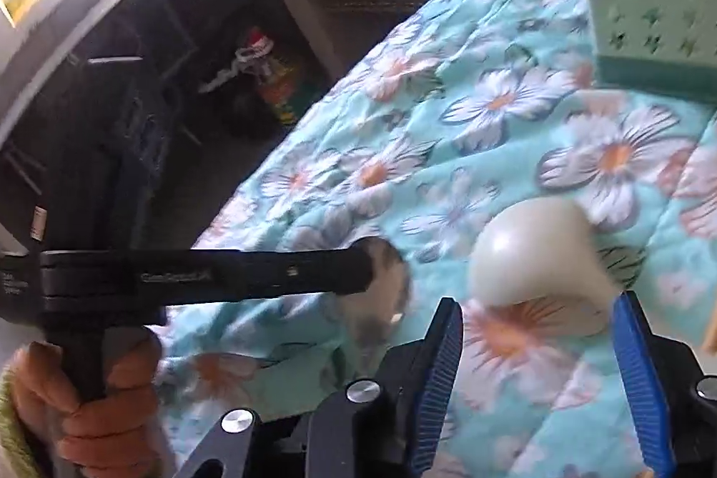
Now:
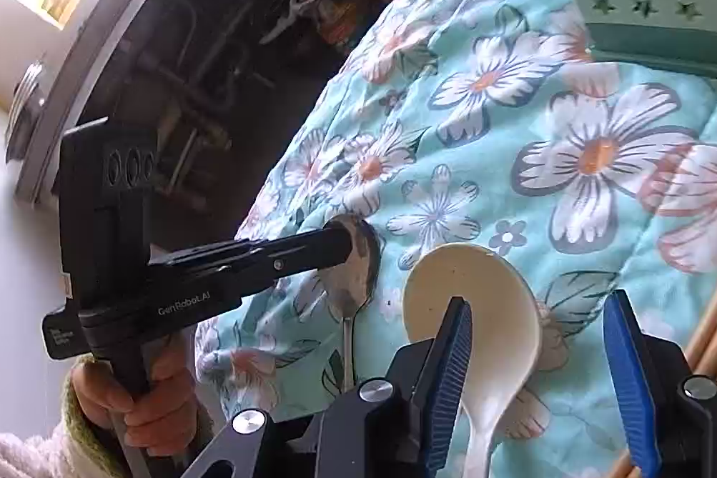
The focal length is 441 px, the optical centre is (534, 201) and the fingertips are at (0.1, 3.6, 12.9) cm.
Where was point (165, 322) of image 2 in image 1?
[148, 291]
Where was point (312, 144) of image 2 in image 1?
[298, 157]
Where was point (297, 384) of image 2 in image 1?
[280, 387]
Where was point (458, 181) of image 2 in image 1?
[480, 181]
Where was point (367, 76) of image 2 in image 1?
[371, 94]
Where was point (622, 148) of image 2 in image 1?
[637, 151]
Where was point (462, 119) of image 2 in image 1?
[480, 131]
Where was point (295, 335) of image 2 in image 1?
[278, 338]
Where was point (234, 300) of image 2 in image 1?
[236, 291]
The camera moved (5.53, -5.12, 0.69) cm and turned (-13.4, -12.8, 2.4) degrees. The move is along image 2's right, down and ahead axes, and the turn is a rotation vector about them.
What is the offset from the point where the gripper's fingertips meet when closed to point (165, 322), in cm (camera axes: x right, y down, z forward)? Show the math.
In image 1: (148, 291)
Lens distortion: too large to triangulate
Depth by eye ≈ 13.2 cm
Right of the camera ≈ -15.6 cm
Down from the camera ≈ 5.2 cm
Offset = (right, down, depth) - fingertips = (-15.6, 5.2, 13.2) - (0.1, 3.6, 12.9) = (-15.7, 1.6, 0.3) cm
Between the fingers? no
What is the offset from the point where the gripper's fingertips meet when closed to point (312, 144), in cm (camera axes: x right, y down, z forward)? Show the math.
In image 1: (298, 157)
Lens distortion: significant, but it mostly cancels in the depth
Corrected for the turn = (298, 157) rotated by (13.4, 12.8, -2.4) degrees = (402, 65)
Disparity in x = 402 - 312 = 90 px
Pixels from centre = 402 - 534 = -132 px
Depth = (focal length · move right - pixels from centre · move ahead) / disparity = (441 · 5.53 - (-132) · 0.69) / 90 = (2438.73 - (-91.08)) / 90 = 2529.81 / 90 = 28.1 cm
Right of the camera ≈ -15.7 cm
Down from the camera ≈ -4.0 cm
Offset = (right, down, depth) - fingertips = (-15.7, -4.0, 28.1) - (0.1, 3.6, 12.9) = (-15.8, -7.6, 15.2) cm
Between the fingers? no
